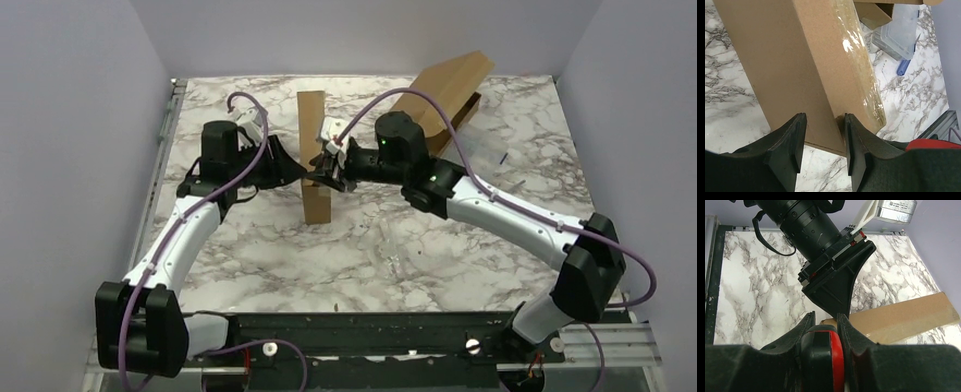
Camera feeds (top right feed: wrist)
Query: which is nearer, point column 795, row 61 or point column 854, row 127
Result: Point column 854, row 127
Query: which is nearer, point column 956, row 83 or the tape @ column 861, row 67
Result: The tape @ column 861, row 67
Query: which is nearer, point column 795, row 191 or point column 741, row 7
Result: Point column 741, row 7
